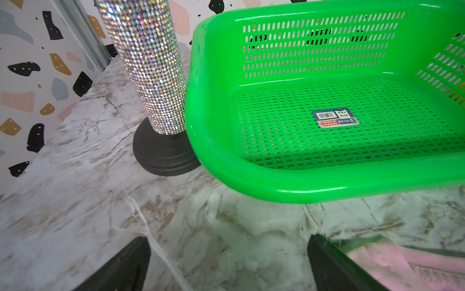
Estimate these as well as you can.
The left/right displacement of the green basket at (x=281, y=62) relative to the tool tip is 84mm right.
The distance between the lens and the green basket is 264mm.
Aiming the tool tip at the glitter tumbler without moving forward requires 48mm left and 106mm up.
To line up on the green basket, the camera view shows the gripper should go up.
